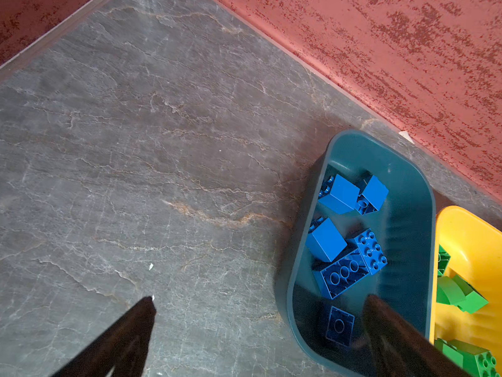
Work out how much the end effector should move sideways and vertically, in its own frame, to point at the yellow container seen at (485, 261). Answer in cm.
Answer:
Right 35cm, then down 15cm.
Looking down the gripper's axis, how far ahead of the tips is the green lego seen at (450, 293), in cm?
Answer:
13cm.
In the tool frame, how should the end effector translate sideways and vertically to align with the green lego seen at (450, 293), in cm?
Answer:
Right 26cm, then down 16cm.
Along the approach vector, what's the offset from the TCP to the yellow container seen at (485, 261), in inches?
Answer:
7in.
